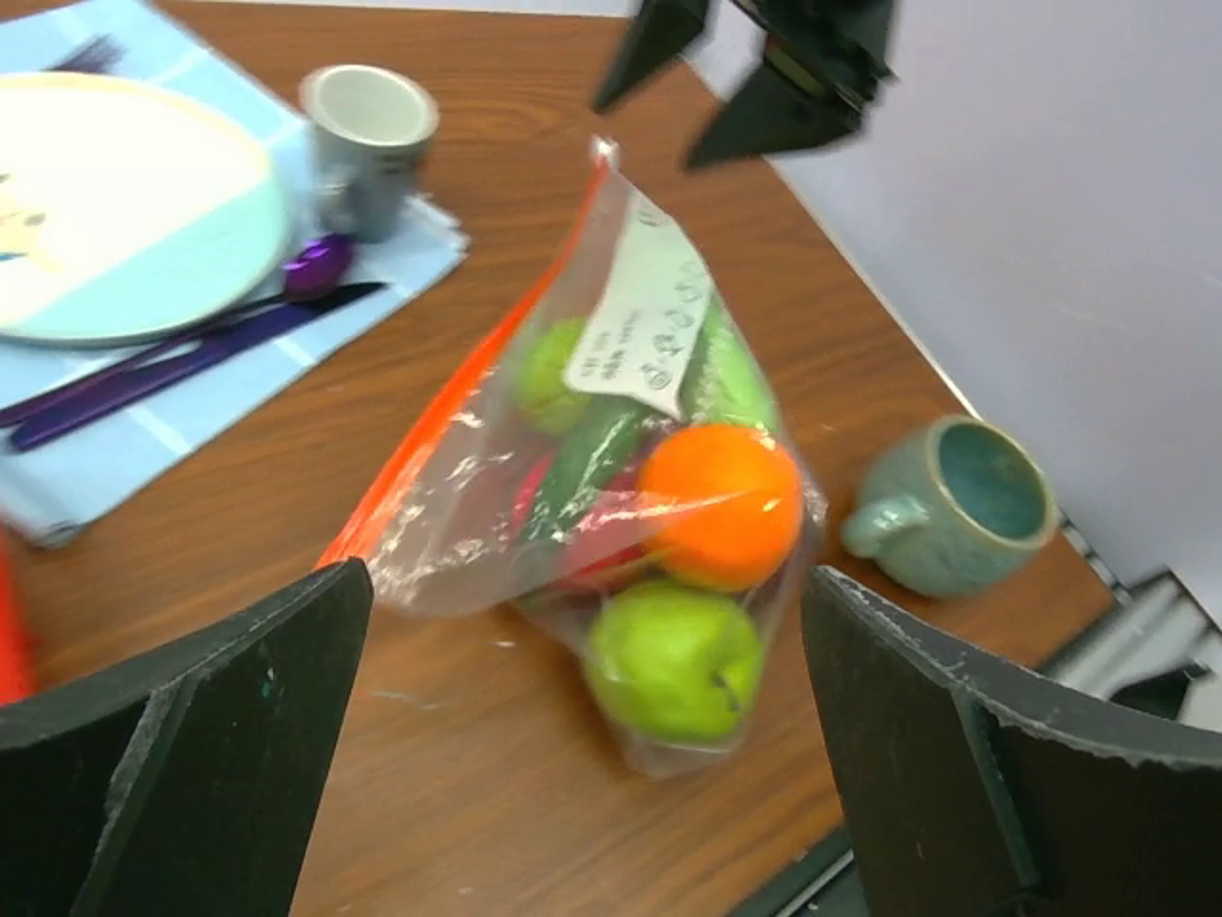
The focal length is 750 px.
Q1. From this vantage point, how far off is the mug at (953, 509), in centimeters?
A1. 42.3 cm

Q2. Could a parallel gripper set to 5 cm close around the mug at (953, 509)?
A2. no

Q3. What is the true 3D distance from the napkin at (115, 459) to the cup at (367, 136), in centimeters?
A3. 22.4 cm

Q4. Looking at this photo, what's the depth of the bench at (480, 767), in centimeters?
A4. 34.6 cm

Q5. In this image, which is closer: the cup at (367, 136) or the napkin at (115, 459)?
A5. the napkin

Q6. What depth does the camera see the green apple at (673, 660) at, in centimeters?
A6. 30.5 cm

